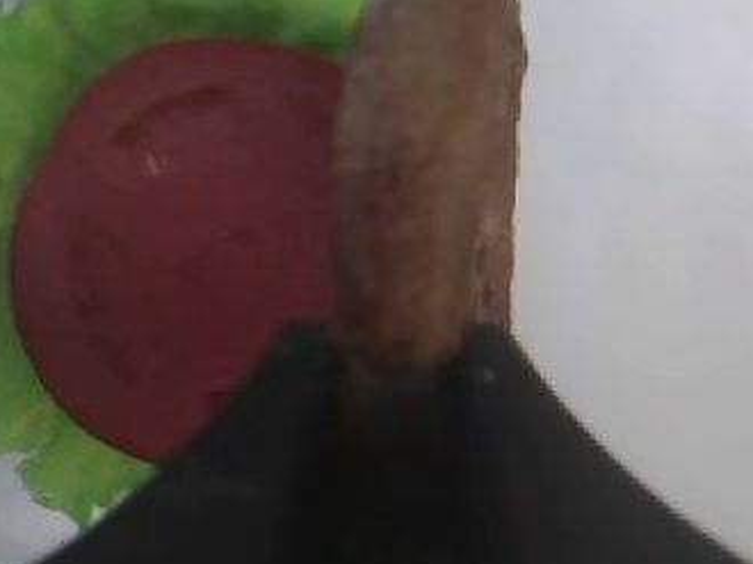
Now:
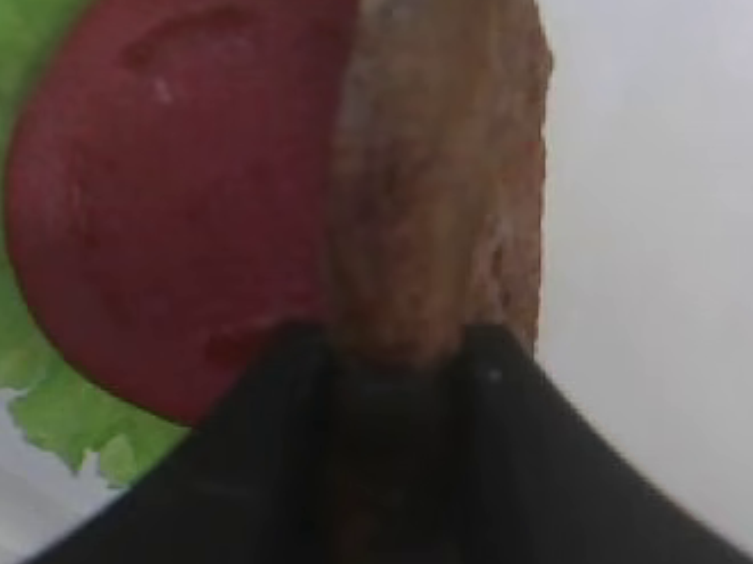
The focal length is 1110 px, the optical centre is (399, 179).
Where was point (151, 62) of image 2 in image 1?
[141, 140]
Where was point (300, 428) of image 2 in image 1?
on the gripper
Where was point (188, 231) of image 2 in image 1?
[180, 293]
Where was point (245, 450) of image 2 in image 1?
on the gripper
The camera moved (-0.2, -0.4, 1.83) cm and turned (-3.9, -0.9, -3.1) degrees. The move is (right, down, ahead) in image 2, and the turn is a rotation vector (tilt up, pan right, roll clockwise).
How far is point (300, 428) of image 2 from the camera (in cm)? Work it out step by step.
Same point in image 1: it moves with the camera, so can't triangulate
Depth by eye ~ 9.3 cm
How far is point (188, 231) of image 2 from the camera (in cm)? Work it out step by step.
Same point in image 1: (180, 293)
Lens distortion: small
With the camera's turn undone = (180, 293) rotated by (3.9, 0.9, 3.1) degrees = (195, 205)
Disparity in y = 205 - 231 = -26 px
Pixels from centre = 205 - 179 = 26 px
Depth = (focal length * move down - pixels from centre * move ahead) / disparity = (1110 * (-0.4) - 26 * 1.83) / (-26) = (-444 - 47.58) / (-26) = -491.58 / (-26) = 18.9 cm
